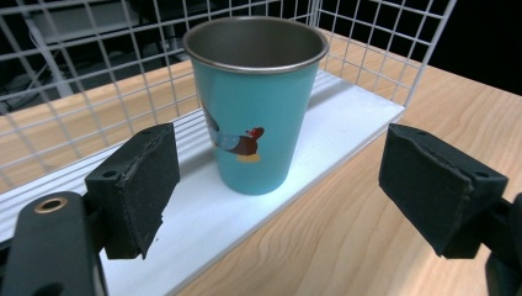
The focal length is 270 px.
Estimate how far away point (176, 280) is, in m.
0.166
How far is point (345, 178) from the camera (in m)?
0.252
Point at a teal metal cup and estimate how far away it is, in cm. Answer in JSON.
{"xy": [256, 54], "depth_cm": 20.1}
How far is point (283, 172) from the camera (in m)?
0.210
